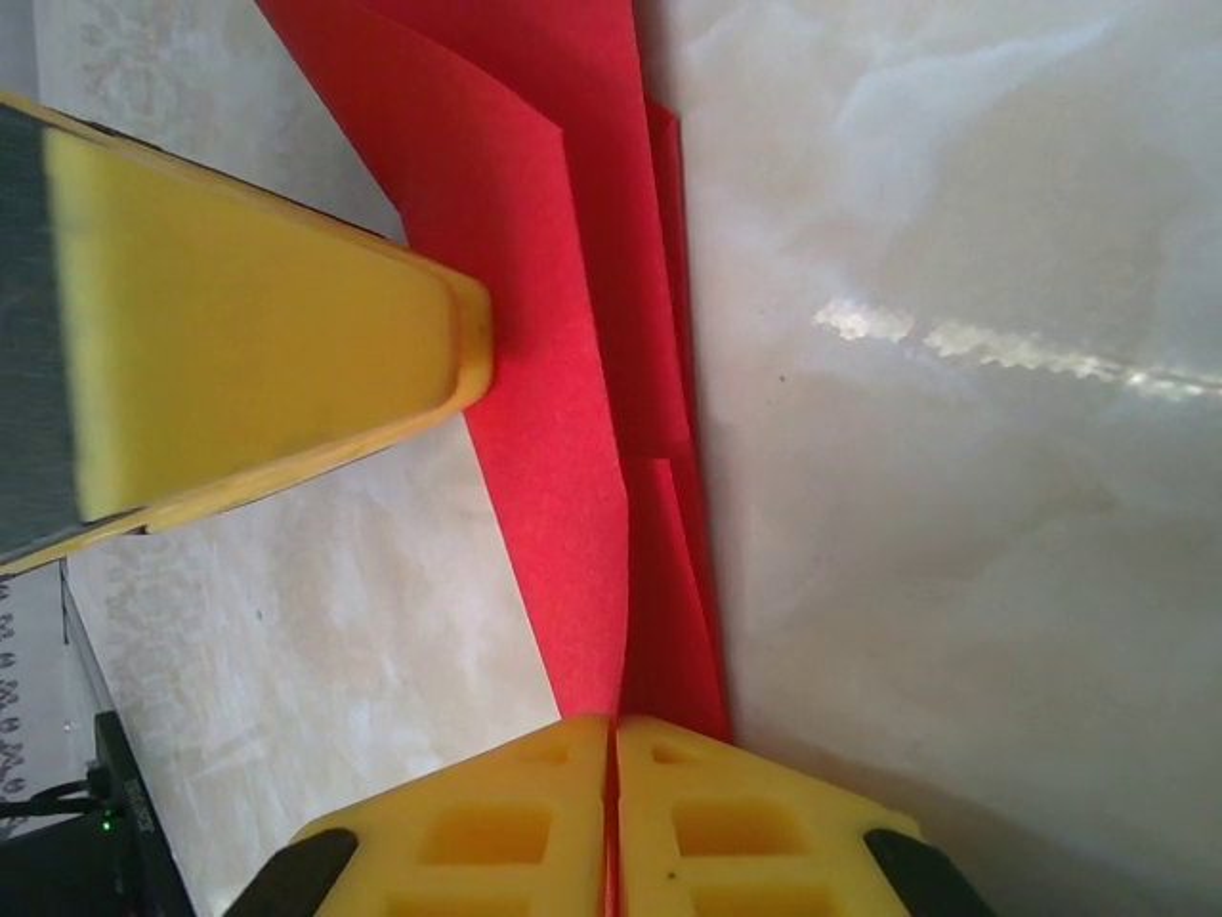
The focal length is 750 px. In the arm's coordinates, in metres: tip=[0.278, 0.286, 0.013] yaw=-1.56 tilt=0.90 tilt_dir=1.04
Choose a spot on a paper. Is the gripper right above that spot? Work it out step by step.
Paper: at (493, 115)
Going straight down, the gripper lands at: (637, 742)
Offset right in the picture ≈ -0.014 m
Offset up in the picture ≈ 0.080 m
Picture right, in the arm's axes = (cos(yaw), sin(yaw)) = (cos(-1.56), sin(-1.56)) = (0.011, -1.000)
Picture up, in the arm's axes = (-sin(yaw), cos(yaw)) = (1.000, 0.011)
Move = offset right * picture right + offset up * picture up = -0.014 * (0.011, -1.000) + 0.080 * (1.000, 0.011) = (0.080, 0.015) m
Goal = tip + move = (0.278, 0.286) + (0.080, 0.015) = (0.358, 0.301) m
Distance to move = sqrt(0.080^2 + 0.015^2) = 0.081 m
Lined up (within 0.02 m)? 0.081 >= 0.02, so no
